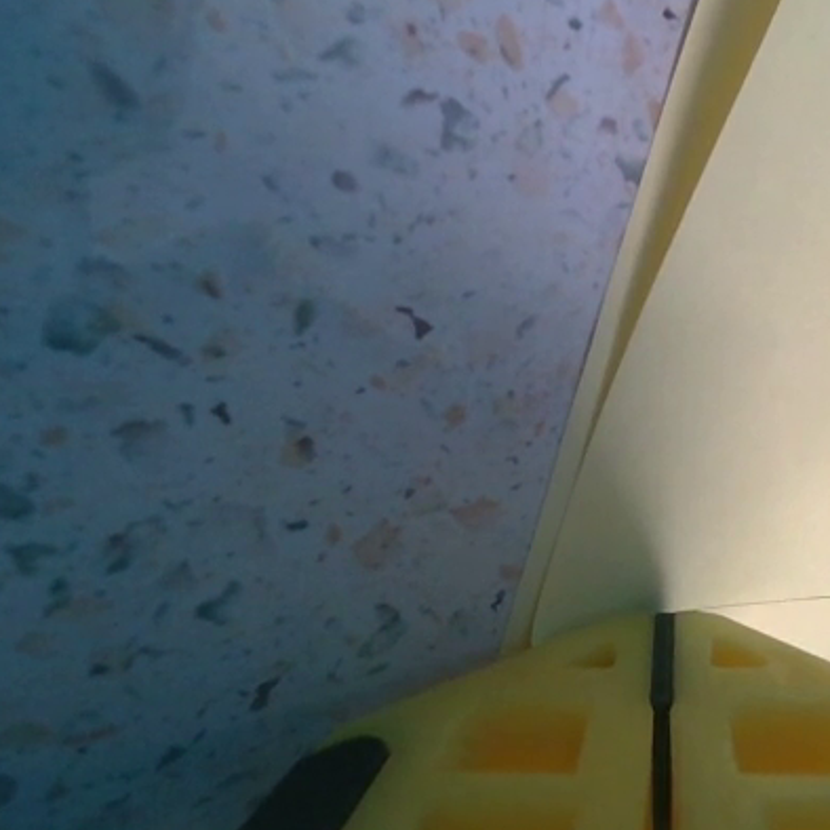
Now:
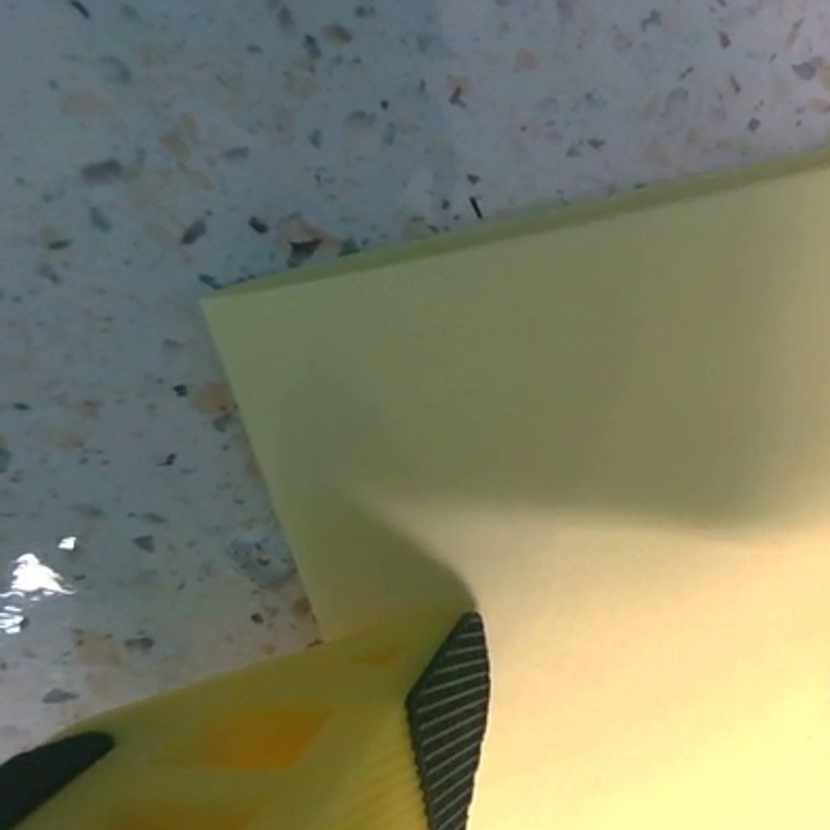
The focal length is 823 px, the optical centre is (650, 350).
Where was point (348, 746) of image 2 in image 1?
on the gripper
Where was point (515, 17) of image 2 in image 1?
out of view
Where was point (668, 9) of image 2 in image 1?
out of view
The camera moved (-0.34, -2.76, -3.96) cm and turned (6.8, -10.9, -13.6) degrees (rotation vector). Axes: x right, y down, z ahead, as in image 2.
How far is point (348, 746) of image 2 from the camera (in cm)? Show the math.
Match in image 1: it moves with the camera, so can't triangulate
Estimated depth ≈ 6.2 cm
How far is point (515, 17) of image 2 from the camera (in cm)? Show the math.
Match in image 1: out of view, so can't triangulate
Estimated depth ≈ 7.7 cm
